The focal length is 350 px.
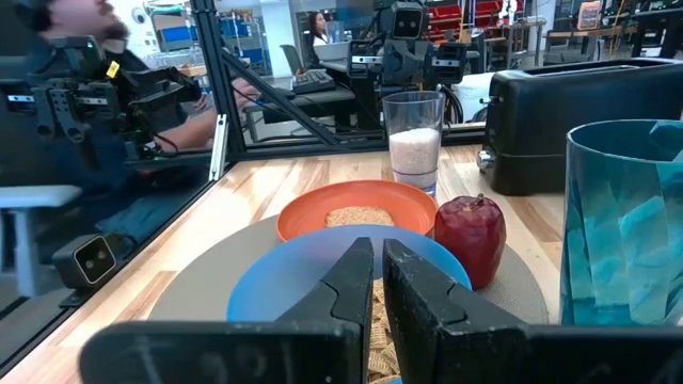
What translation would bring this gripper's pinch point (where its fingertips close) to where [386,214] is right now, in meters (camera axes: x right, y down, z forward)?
(0.041, 0.008, 0.340)

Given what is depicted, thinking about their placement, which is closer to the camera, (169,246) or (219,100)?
(169,246)

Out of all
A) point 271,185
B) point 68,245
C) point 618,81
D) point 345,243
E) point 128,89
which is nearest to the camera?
point 345,243

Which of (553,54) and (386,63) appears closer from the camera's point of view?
(386,63)

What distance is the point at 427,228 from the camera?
1.285 feet

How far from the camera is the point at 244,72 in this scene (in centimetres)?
71.6

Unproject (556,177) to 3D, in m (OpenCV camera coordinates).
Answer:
(0.291, -0.024, 0.476)

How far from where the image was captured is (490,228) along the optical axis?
296mm

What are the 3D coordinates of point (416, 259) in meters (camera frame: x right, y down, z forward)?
(0.018, 0.016, 0.088)

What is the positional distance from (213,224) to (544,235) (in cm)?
44.1

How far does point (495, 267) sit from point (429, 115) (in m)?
0.224

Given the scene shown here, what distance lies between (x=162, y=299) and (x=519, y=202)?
45.9 centimetres

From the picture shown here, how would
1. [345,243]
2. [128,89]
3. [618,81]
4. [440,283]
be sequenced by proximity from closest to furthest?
[440,283], [345,243], [618,81], [128,89]

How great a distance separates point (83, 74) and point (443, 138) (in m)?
0.632

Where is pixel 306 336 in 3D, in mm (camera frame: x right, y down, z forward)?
(-4, 14, 35)

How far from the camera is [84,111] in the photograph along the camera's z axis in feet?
1.524

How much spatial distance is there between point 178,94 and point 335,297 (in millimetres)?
571

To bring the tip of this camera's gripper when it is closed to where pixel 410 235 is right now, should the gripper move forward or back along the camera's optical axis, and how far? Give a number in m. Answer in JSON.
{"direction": "forward", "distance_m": 0.195}

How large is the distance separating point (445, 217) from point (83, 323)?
0.368 meters

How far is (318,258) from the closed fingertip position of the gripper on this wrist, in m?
0.221

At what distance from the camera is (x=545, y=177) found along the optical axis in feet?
1.568

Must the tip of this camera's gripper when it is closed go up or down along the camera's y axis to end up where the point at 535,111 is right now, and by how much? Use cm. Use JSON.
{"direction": "up", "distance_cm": 12.7}

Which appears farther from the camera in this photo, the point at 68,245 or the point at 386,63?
the point at 386,63

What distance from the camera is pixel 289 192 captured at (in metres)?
0.594

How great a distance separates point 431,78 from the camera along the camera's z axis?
55.2 cm

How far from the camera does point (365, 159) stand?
28.17 inches

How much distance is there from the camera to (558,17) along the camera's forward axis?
13.874 ft
